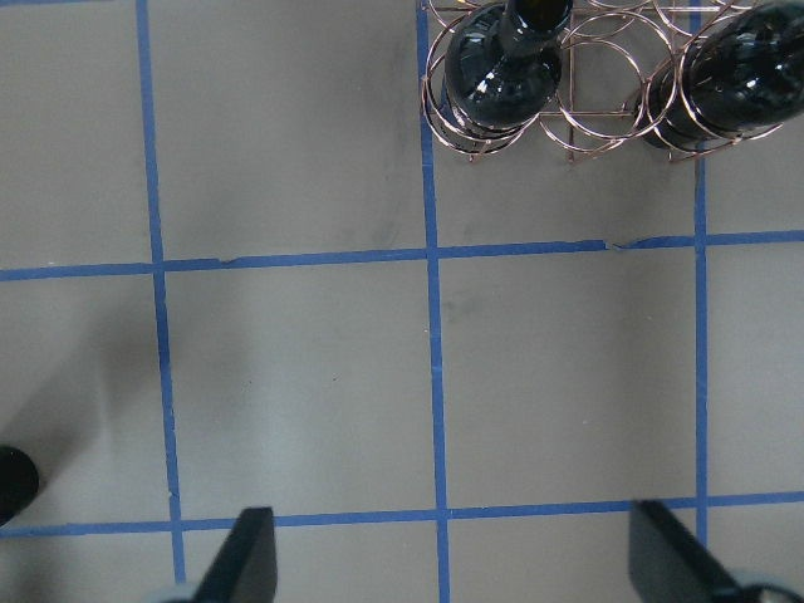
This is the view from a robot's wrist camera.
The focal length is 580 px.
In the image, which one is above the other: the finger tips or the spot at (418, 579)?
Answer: the finger tips
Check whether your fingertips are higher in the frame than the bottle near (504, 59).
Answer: no
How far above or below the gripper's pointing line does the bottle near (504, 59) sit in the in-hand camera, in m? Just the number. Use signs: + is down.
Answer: -0.175
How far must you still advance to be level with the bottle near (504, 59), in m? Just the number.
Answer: 0.172
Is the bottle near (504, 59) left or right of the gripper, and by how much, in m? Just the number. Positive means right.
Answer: 0.042
